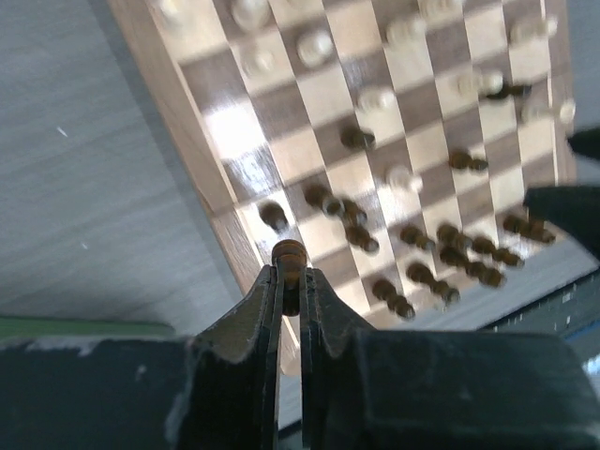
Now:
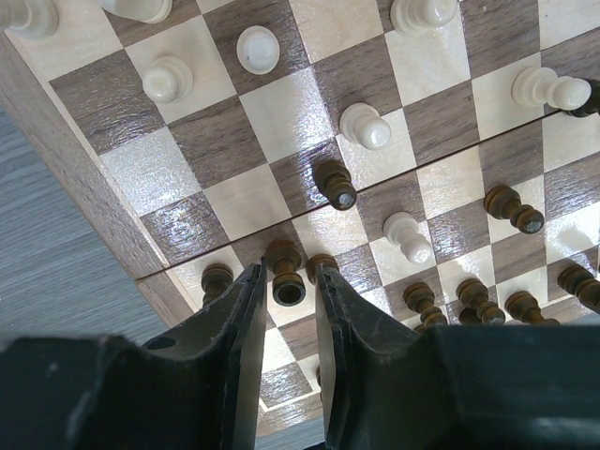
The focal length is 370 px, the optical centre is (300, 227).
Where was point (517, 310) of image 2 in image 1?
[480, 246]
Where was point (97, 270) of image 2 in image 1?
[169, 221]
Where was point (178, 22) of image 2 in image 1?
[264, 31]
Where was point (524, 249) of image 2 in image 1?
[479, 201]
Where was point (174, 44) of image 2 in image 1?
[260, 44]
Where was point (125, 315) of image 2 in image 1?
[184, 264]
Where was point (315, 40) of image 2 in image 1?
[342, 47]
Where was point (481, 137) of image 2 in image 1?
[443, 116]
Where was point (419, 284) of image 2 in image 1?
[411, 226]
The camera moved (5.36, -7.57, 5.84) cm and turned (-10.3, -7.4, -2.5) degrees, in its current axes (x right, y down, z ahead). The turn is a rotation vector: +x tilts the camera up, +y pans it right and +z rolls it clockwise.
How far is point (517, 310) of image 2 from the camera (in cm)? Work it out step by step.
Same point in image 1: (480, 246)
Lens distortion: small
Corrected for the turn = (480, 246) rotated by (10.3, 7.4, 2.5) degrees = (545, 188)
Shift in y = 188 - 310 = -122 px
Pixels from centre = 188 - 227 = -39 px
Depth = (focal length * move down - pixels from centre * move ahead) / shift = (370 * (-7.57) - (-39) * 5.84) / (-122) = (-2800.9 - (-227.76)) / (-122) = -2573.14 / (-122) = 21.1 cm
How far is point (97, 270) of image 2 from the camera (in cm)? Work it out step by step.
Same point in image 1: (169, 221)
Lens distortion: small
Corrected for the turn = (169, 221) rotated by (10.3, 7.4, 2.5) degrees = (221, 150)
Shift in x = 221 - 97 = 124 px
Pixels from centre = 221 - 300 = -79 px
Depth = (focal length * move right - pixels from centre * move ahead) / shift = (370 * 5.36 - (-79) * 5.84) / 124 = (1983.2 - (-461.36)) / 124 = 2444.56 / 124 = 19.7 cm
